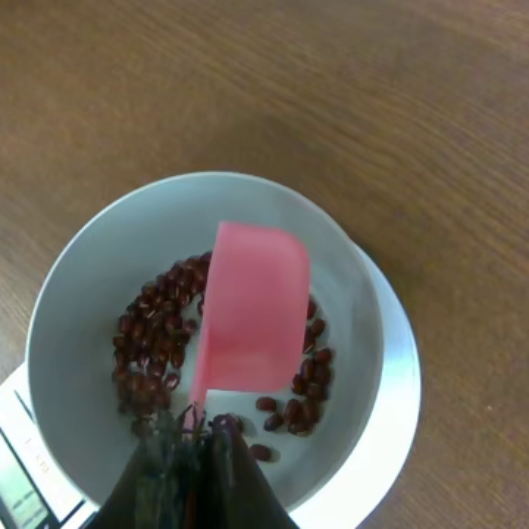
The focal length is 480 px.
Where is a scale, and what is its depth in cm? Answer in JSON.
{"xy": [8, 490], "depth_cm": 22.2}
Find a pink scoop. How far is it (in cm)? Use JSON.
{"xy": [259, 266], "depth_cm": 11.3}
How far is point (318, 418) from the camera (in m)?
0.176
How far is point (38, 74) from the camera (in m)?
0.348
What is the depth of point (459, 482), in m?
0.194
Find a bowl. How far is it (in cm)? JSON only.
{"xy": [155, 228], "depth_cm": 19.5}
